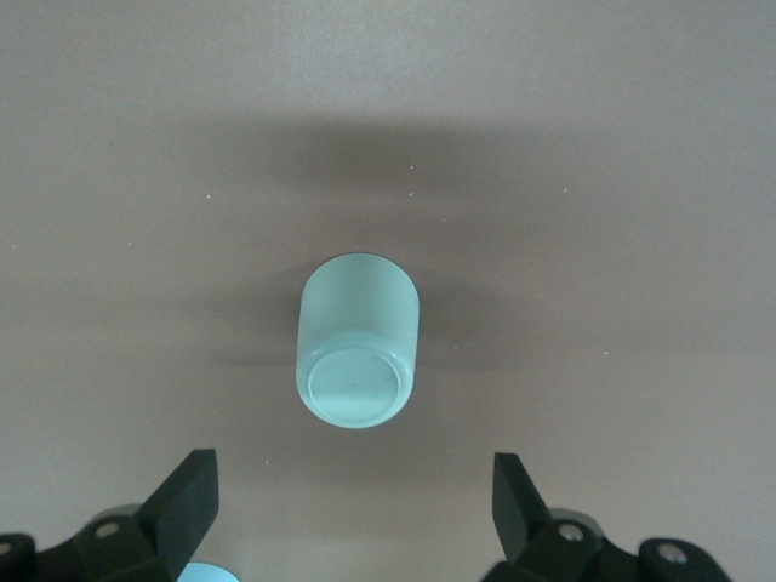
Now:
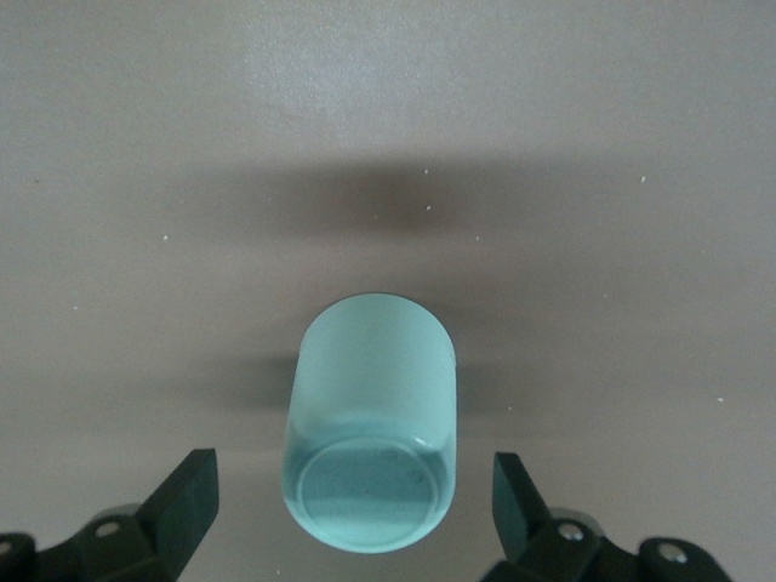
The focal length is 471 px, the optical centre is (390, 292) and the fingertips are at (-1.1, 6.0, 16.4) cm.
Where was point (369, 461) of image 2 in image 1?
[358, 363]
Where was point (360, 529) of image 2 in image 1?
[348, 409]
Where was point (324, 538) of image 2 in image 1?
[322, 416]
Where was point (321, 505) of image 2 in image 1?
[323, 391]
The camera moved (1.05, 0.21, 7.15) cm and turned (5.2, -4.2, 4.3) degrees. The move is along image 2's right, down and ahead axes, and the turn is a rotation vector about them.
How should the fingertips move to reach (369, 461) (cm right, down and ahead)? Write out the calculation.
In image 1: (358, 363)
Lens distortion: small
Corrected for the turn = (358, 363) rotated by (-5.2, 4.2, -4.3) degrees = (399, 408)
Disparity in y = 408 - 461 = -53 px
Pixels from centre = 408 - 292 = 116 px
Depth = (focal length × move down - pixels from centre × move ahead) / disparity = (471 × 0.21 - 116 × 7.15) / (-53) = (98.91 - 829.4) / (-53) = -730.49 / (-53) = 13.8 cm
Right of the camera = (x - centre x) × depth / focal length = (369 - 390) × 13.8 / 471 = -0.6 cm
Down from the camera = (y - centre y) × depth / focal length = (461 - 292) × 13.8 / 471 = 5.0 cm
Offset = (right, down, depth) - fingertips = (-0.6, 5.0, 13.8) - (-1.1, 6.0, 16.4) = (0.5, -1.0, -2.6) cm
Is that point where the fingertips would close? maybe
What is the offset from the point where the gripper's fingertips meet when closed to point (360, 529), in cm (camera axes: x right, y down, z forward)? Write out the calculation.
In image 1: (348, 409)
Lens distortion: small
Corrected for the turn = (348, 409) rotated by (-5.2, 4.2, -4.3) degrees = (393, 457)
Disparity in y = 457 - 529 = -72 px
Pixels from centre = 457 - 292 = 165 px
Depth = (focal length × move down - pixels from centre × move ahead) / disparity = (471 × 0.21 - 165 × 7.15) / (-72) = (98.91 - 1179.75) / (-72) = -1080.84 / (-72) = 15.0 cm
Right of the camera = (x - centre x) × depth / focal length = (360 - 390) × 15.0 / 471 = -1.0 cm
Down from the camera = (y - centre y) × depth / focal length = (529 - 292) × 15.0 / 471 = 7.5 cm
Offset = (right, down, depth) - fingertips = (-1.0, 7.5, 15.0) - (-1.1, 6.0, 16.4) = (0.1, 1.5, -1.4) cm
Is that point where the fingertips would close? maybe
